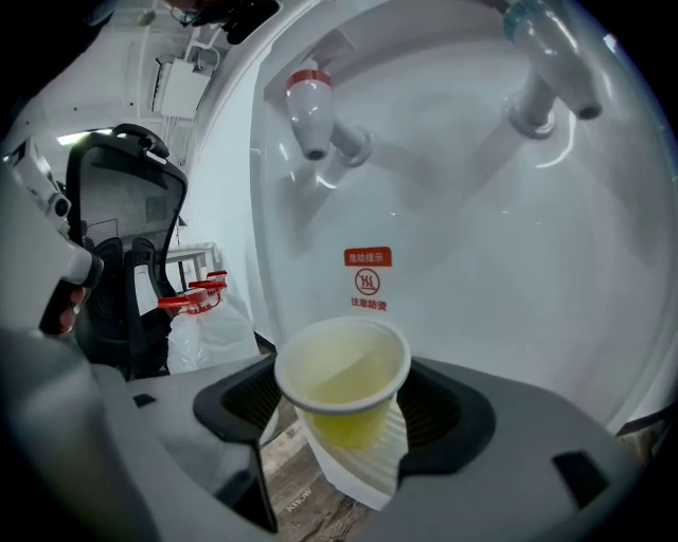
Q1. Is it the point at (213, 179) or the point at (337, 350) that's farther from the camera? Reply in plain English.
A1. The point at (213, 179) is further away.

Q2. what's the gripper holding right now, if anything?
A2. a small pale yellow cup

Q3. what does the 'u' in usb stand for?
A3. universal

Q4. For this image, determine the depth of the point at (229, 146). Reply in plain English.
A4. About 29.2 inches.

Q5. What's farther from the viewpoint: the cup located at (345, 382) or the point at (210, 251)? Reply in plain English.
A5. The farther one is the point at (210, 251).

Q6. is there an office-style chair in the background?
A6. yes, there's a black one on the left.

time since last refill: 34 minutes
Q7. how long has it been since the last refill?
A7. 34 minutes

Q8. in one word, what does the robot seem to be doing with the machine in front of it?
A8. dispensing

